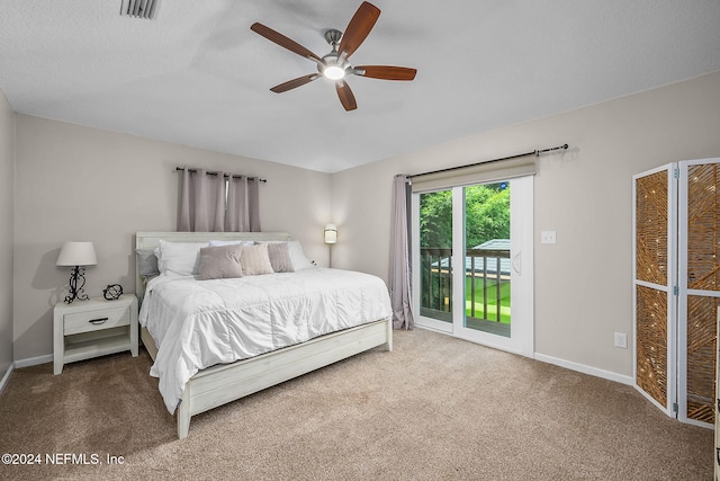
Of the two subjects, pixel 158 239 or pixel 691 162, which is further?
pixel 158 239

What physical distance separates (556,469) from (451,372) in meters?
1.14

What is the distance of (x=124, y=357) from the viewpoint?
2.98 meters

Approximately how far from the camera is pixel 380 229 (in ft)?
14.6

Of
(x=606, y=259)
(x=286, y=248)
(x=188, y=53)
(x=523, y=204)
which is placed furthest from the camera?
(x=286, y=248)

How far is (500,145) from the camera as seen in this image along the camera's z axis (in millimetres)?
3197

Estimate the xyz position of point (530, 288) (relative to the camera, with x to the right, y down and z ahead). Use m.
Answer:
(1.70, 0.48, 3.00)

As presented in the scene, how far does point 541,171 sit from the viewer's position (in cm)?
292

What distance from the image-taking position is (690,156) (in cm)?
220

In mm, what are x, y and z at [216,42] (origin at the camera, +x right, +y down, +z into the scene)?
(-865, -1194, 1813)

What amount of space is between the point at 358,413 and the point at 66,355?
2.71 metres

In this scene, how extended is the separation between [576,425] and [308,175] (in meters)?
4.39

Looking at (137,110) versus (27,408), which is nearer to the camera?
(27,408)

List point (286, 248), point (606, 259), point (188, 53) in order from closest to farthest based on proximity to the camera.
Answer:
point (188, 53), point (606, 259), point (286, 248)

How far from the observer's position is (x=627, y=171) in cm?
245

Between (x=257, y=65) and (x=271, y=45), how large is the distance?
0.27 meters

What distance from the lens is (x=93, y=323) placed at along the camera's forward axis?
8.94 ft

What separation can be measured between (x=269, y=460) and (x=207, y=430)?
51 cm

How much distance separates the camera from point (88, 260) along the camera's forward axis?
2791mm

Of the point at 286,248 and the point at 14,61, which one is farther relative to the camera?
the point at 286,248

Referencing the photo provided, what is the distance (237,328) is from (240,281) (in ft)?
2.42

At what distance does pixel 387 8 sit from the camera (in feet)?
5.10

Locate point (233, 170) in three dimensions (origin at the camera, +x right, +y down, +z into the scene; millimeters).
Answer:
(-1737, -957, 4129)
